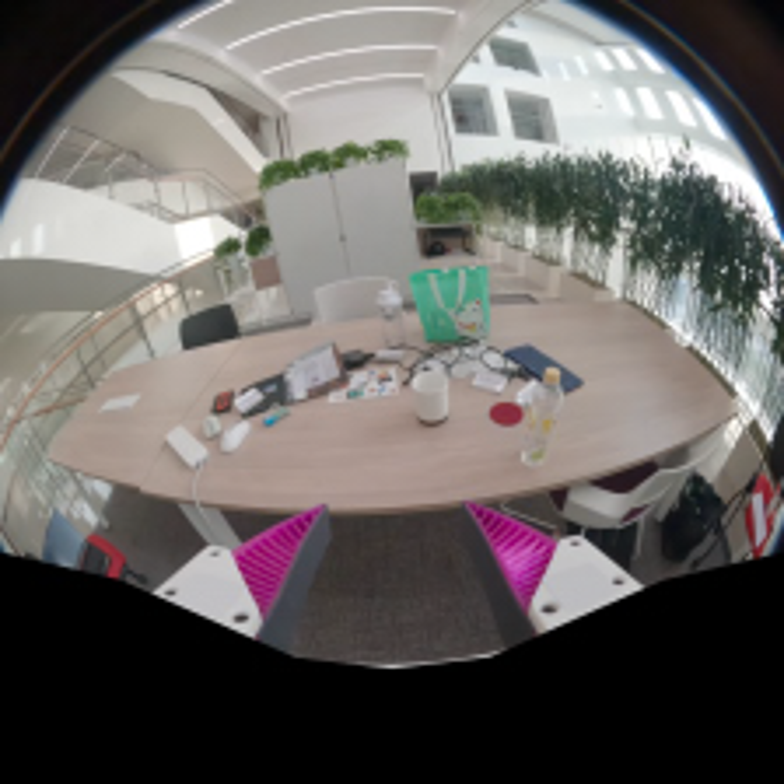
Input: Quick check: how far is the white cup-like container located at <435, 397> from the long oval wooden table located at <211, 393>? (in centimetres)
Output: 86.8 cm
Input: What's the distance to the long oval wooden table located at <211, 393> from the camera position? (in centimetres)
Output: 104.2 cm
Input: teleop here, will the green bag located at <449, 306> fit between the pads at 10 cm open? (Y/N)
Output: N
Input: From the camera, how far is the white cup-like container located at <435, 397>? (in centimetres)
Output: 70.7 cm
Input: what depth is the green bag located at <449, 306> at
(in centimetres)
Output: 101.1 cm
